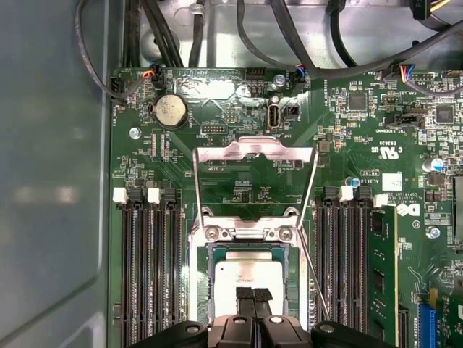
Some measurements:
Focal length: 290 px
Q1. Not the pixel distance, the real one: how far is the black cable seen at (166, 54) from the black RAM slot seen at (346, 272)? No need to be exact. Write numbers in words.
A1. Nineteen centimetres

